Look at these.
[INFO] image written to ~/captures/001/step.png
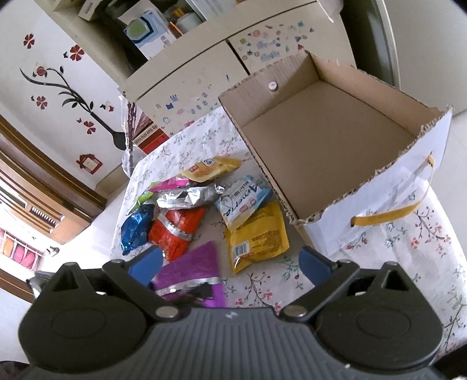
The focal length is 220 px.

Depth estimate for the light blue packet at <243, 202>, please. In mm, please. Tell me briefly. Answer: 264 mm from the camera.
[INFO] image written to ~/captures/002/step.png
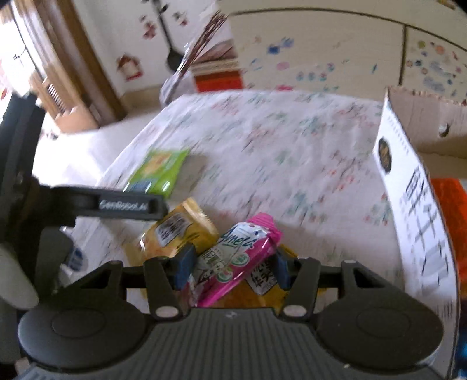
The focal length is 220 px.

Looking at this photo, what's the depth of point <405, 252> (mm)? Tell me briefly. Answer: Point <405, 252> sits about 123 mm away.
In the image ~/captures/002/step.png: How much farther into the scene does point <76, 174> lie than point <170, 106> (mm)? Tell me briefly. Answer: by 681 mm
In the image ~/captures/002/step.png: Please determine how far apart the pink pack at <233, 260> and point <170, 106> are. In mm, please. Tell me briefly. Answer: Best guess: 350 mm.
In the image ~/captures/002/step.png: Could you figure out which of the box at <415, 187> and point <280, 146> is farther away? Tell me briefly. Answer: Point <280, 146> is more distant.
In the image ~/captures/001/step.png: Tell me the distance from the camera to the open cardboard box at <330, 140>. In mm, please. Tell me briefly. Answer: I'd say 262 mm.
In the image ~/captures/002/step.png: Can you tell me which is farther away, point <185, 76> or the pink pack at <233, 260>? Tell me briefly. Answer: That would be point <185, 76>.
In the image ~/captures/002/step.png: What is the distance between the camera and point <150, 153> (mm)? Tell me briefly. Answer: About 287 mm.
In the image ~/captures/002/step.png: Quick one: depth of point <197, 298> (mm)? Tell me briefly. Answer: It's roughly 108 mm from the lens.
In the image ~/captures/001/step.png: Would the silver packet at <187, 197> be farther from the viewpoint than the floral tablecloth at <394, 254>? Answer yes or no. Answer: yes
